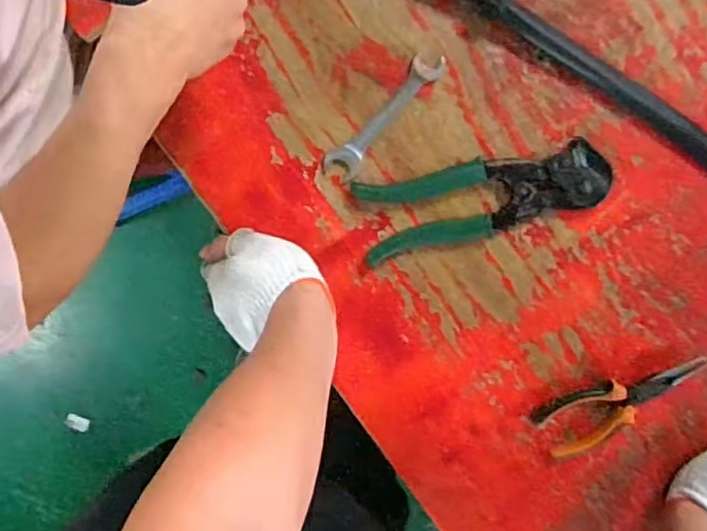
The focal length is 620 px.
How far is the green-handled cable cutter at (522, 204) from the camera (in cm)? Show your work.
Edges: (354, 197), (594, 148)
True span across the view ≈ 21.5 cm
Apparent span = √((594 - 354)² + (197 - 148)²) = 245 px
Distance from the camera = focal length × true span / apparent span = 620 × 21.5 / 245 = 54.4 cm
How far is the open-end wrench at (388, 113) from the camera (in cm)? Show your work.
Edges: (441, 56), (339, 167)
True span across the view ≈ 13.1 cm
Apparent span = √((441 - 339)² + (167 - 56)²) = 151 px
Distance from the camera = focal length × true span / apparent span = 620 × 13.1 / 151 = 53.8 cm
